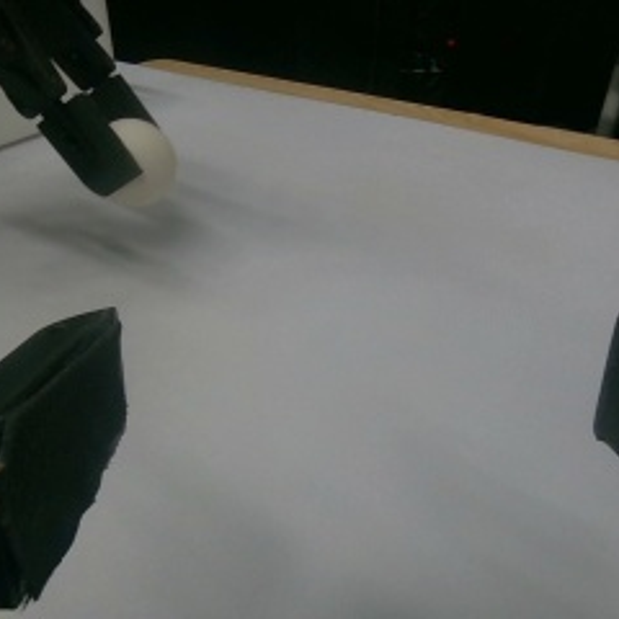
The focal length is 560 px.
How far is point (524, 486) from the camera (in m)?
0.176
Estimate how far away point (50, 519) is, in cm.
7.0
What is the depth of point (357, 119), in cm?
45.2
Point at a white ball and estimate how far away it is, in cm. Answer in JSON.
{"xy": [145, 143], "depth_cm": 24.9}
